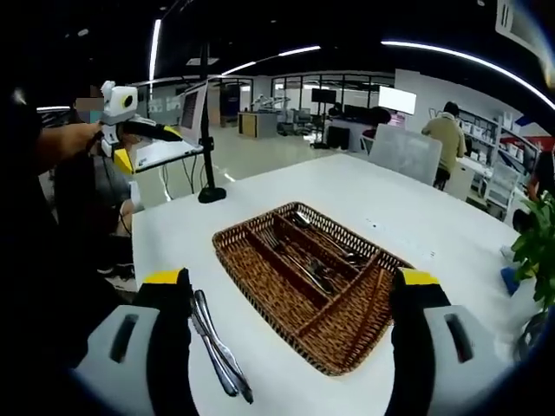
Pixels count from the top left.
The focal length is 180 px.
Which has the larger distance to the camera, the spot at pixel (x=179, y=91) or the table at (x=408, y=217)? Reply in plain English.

The spot at pixel (x=179, y=91), by depth.

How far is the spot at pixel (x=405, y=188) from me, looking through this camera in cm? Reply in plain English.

72.2 centimetres.

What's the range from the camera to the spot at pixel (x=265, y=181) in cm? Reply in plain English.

Depth: 71.9 centimetres.

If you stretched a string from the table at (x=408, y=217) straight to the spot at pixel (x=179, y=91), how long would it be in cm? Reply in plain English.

They're about 693.2 centimetres apart.

